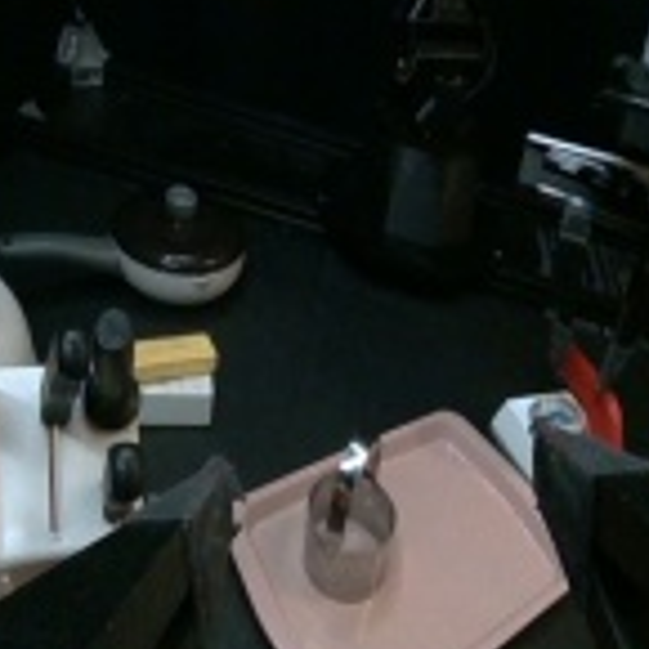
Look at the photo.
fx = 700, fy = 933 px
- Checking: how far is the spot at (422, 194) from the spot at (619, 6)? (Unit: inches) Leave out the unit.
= 12.5
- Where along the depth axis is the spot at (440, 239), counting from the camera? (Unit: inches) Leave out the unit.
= 28.1
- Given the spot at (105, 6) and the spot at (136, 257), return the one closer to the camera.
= spot at (136, 257)
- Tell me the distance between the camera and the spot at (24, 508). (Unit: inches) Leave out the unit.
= 13.7
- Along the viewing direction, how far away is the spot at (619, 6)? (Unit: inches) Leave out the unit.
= 31.4
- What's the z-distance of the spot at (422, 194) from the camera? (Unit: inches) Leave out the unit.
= 27.6
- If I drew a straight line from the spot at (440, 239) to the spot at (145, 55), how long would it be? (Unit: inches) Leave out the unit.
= 18.5
